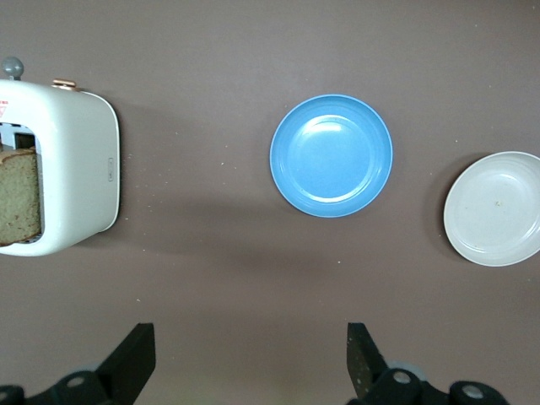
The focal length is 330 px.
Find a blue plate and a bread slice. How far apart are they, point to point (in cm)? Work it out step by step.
Blue plate: at (331, 151), depth ≈ 54.5 cm
Bread slice: at (19, 186), depth ≈ 39.6 cm
Gap in the image plane ≈ 41.2 cm
Depth gap = 54.5 - 39.6 = 14.9 cm
Straight-line distance = √(gap in the image plane² + depth gap²) = √(41.2² + 14.9²) = 43.8 cm
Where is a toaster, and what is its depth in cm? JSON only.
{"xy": [70, 124], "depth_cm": 41.3}
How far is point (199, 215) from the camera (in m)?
0.577
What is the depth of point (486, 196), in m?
0.557
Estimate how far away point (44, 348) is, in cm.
63.6
